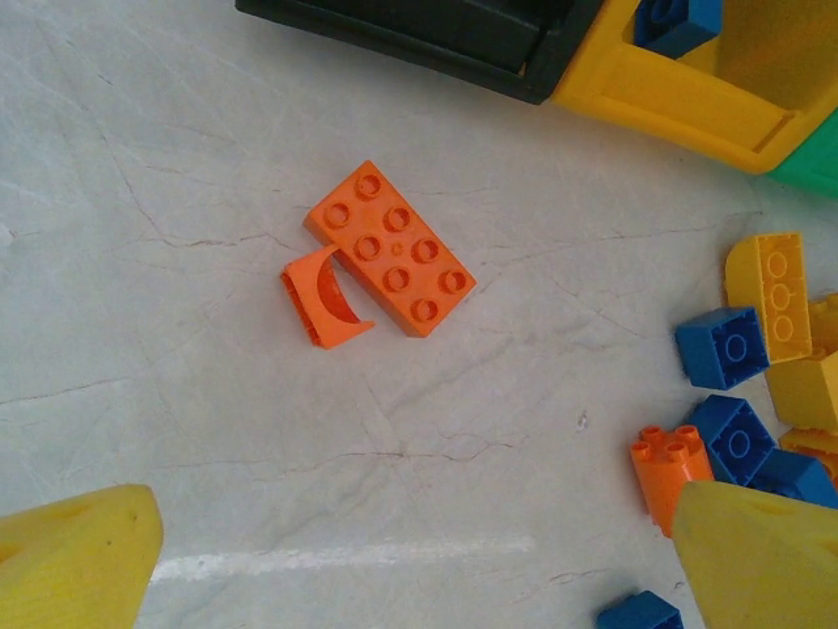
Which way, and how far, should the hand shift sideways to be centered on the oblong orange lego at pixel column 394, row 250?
Left by 0.7cm.
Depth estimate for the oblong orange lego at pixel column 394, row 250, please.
19.1cm.
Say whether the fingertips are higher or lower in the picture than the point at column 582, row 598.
Higher.
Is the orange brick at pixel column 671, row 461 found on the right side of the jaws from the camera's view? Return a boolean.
True
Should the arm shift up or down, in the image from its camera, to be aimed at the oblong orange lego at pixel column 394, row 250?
Up.
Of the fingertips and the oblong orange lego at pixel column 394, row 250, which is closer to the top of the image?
The oblong orange lego at pixel column 394, row 250.
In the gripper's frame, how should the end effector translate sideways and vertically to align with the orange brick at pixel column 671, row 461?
Right by 11.3cm; down by 8.3cm.
